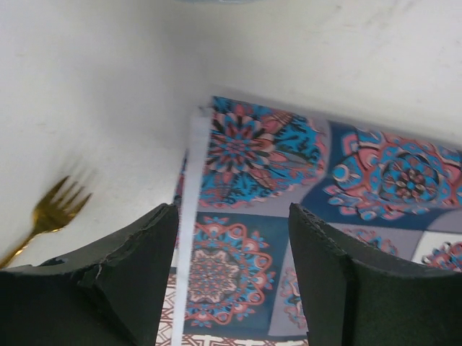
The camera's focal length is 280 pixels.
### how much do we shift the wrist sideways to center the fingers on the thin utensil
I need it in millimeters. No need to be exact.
Left by 121 millimetres.

